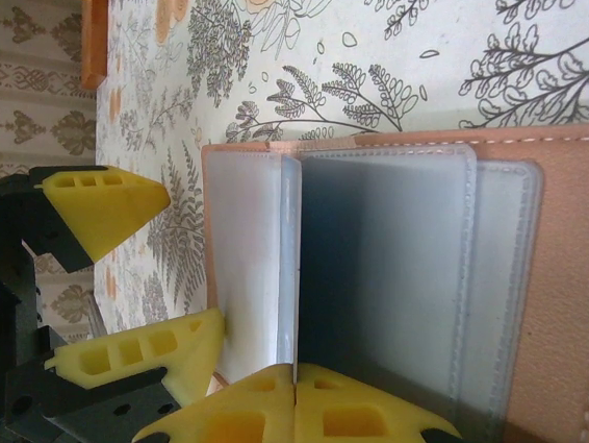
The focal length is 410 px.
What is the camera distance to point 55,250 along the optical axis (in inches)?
8.83

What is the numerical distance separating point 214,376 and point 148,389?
52mm

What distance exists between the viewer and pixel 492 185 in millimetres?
69

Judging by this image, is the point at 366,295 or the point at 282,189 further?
the point at 282,189

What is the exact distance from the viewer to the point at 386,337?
0.304 feet

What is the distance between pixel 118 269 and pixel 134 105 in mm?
176

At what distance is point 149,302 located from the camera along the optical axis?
30.7 cm

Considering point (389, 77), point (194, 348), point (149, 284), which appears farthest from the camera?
point (149, 284)

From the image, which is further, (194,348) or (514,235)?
(194,348)

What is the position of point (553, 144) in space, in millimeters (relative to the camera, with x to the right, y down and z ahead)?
(39, -12, 61)

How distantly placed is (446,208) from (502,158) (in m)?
0.014

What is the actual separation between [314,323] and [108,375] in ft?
0.243

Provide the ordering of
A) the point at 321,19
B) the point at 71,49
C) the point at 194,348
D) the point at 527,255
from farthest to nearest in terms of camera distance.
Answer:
the point at 71,49, the point at 194,348, the point at 321,19, the point at 527,255

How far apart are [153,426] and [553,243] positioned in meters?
0.070

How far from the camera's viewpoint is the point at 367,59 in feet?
0.341

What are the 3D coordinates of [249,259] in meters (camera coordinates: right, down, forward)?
(-0.016, 0.014, 0.147)

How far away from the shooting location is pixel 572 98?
64 mm

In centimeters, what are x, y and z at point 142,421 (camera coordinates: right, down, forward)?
(-5.5, 7.2, 14.3)

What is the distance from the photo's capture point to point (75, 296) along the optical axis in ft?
2.181

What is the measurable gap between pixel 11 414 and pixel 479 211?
142mm

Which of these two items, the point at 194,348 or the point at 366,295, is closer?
the point at 366,295

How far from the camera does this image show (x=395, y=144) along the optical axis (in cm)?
8.9

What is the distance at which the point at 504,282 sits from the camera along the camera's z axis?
0.069 meters
